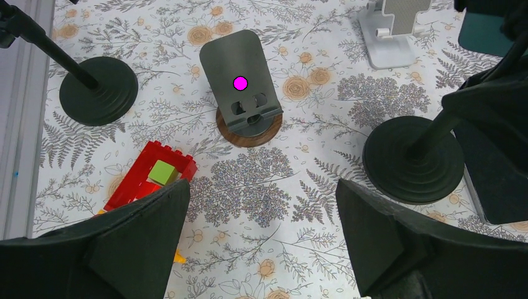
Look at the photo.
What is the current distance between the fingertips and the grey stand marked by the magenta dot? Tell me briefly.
18.1 cm away.

